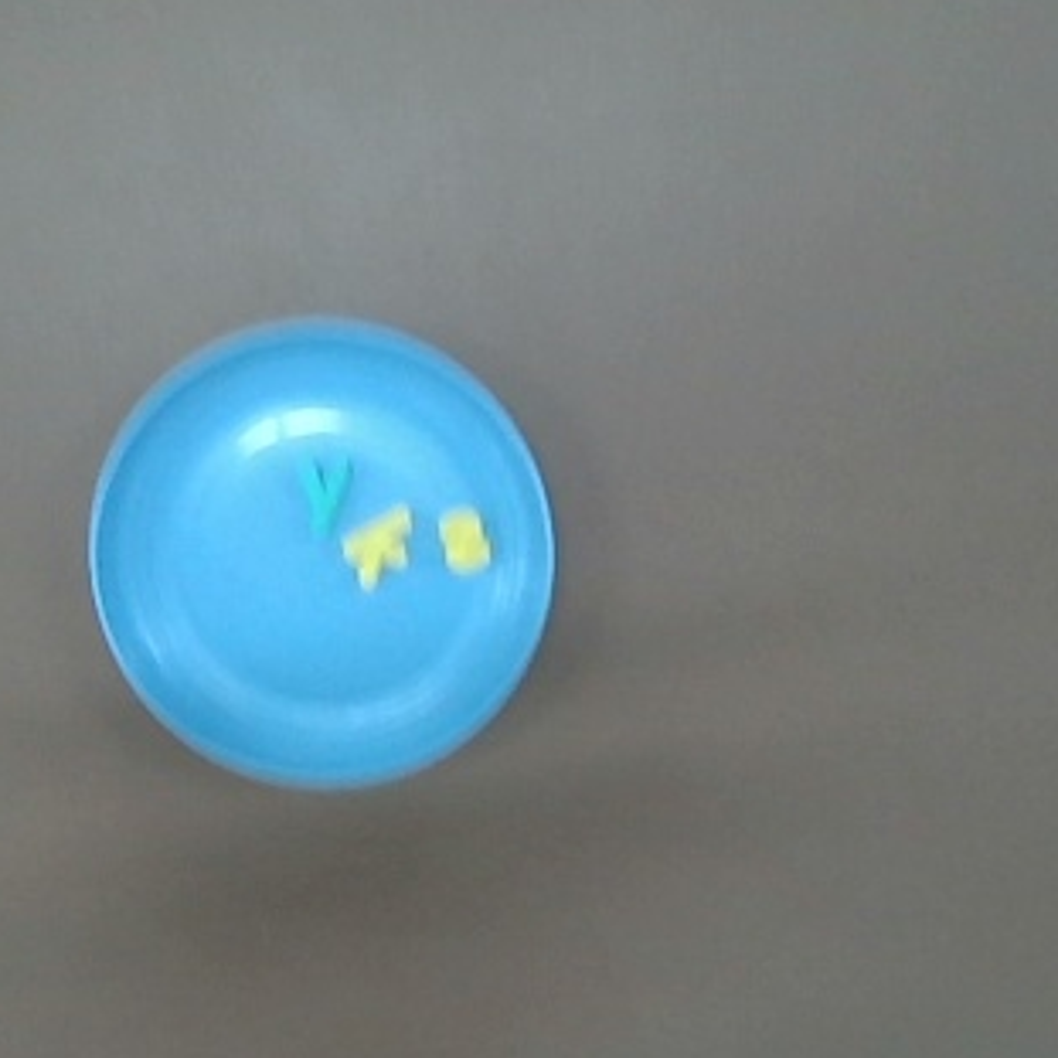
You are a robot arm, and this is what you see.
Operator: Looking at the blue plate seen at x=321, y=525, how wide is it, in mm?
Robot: 198
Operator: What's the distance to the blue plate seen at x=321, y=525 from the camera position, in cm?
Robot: 57.5
